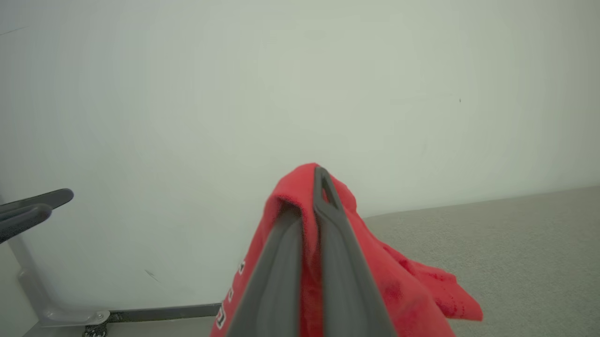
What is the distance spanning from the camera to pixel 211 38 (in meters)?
0.476

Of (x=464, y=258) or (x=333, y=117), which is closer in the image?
(x=464, y=258)

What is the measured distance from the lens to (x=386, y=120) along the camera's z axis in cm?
54.6

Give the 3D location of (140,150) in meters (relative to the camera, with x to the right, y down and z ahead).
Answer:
(-0.380, -0.038, 0.545)

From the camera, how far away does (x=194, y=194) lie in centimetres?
58.8

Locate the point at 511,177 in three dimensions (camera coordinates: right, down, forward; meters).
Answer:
(0.574, 0.029, 0.611)

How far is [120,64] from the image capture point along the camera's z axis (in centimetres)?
48.3

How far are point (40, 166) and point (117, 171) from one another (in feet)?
0.655

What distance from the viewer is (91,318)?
0.637m

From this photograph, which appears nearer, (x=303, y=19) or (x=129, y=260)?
(x=303, y=19)

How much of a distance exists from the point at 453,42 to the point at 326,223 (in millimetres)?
613

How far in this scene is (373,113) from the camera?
1.771 ft

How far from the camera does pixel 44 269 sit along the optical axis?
2.065 feet

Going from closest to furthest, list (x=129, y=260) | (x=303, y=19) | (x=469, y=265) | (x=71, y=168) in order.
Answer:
(x=469, y=265) < (x=303, y=19) < (x=71, y=168) < (x=129, y=260)

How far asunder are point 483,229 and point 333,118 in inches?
14.80

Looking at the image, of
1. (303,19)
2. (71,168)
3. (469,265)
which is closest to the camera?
(469,265)

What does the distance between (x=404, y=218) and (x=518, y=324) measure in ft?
0.875

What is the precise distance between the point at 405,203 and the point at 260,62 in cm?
50.6

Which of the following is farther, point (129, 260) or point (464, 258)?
point (129, 260)

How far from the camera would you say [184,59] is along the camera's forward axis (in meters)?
0.487

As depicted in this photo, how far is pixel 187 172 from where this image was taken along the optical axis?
1.864 ft

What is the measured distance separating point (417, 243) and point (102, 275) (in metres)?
0.843

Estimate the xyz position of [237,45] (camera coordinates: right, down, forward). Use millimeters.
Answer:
(-130, -254, 483)
